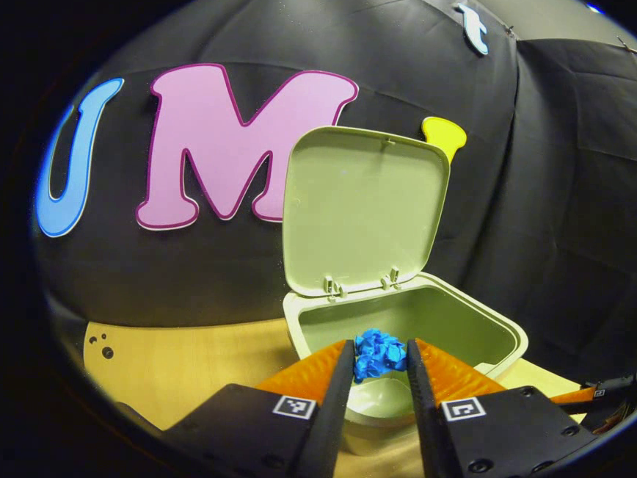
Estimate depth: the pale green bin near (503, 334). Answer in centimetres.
16.8
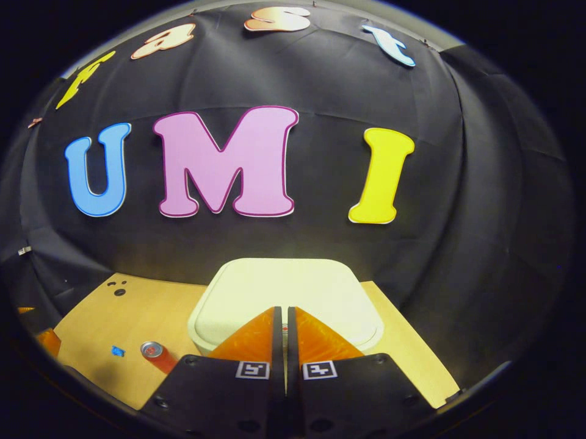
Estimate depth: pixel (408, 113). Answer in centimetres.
39.9
